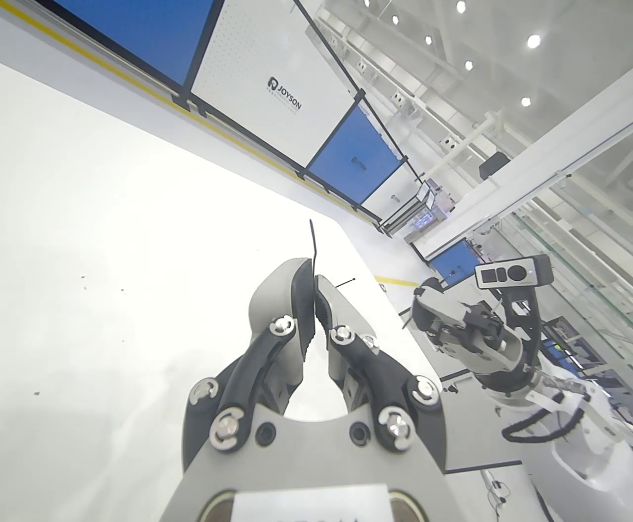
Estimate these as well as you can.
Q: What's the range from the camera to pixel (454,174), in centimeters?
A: It's roughly 382.8 centimeters from the lens.
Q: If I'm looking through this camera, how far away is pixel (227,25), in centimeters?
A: About 150.6 centimeters.
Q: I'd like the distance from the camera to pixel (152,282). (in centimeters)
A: It's 22.9 centimeters away.
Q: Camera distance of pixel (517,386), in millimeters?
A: Roughly 230 millimeters.
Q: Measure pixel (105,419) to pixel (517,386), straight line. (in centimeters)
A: 36.8 centimeters
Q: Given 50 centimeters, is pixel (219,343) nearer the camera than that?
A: Yes
